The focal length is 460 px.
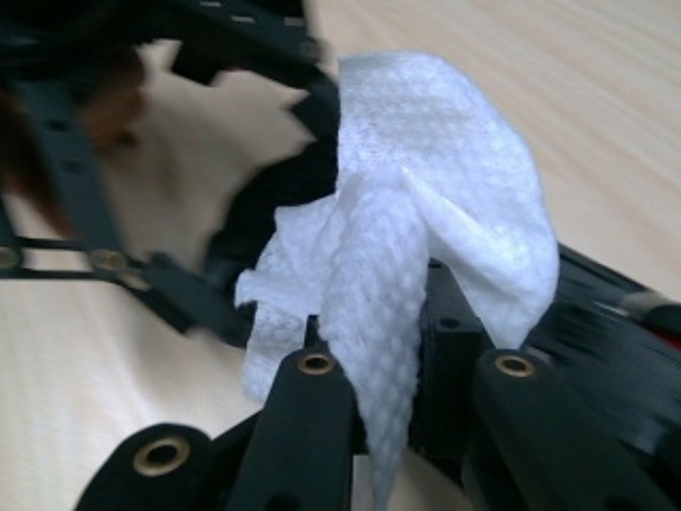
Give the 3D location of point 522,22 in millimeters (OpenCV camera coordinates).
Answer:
(98, -125, 247)

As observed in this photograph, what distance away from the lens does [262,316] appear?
96 mm

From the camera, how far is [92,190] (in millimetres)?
108

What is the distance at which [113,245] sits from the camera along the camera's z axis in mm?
108

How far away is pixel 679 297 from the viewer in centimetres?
15.2

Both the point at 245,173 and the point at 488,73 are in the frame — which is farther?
the point at 488,73

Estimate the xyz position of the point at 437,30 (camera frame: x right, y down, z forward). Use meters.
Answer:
(0.052, -0.120, 0.245)

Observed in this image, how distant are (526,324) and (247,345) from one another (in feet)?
0.203

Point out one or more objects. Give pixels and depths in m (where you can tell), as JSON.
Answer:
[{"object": "crumpled white wipe", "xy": [424, 179], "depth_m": 0.090}, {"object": "car", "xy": [624, 352]}]

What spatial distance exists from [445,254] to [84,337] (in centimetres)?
12.4

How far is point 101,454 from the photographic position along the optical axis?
13.1 centimetres

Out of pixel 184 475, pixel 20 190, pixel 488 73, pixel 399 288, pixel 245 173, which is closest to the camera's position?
pixel 184 475

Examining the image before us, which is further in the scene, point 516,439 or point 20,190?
point 20,190

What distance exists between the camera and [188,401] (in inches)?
5.48

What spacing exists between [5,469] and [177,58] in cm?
12.8

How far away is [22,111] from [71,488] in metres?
0.100

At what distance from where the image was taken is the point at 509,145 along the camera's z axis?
0.087m

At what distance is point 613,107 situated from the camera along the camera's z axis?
20.5cm
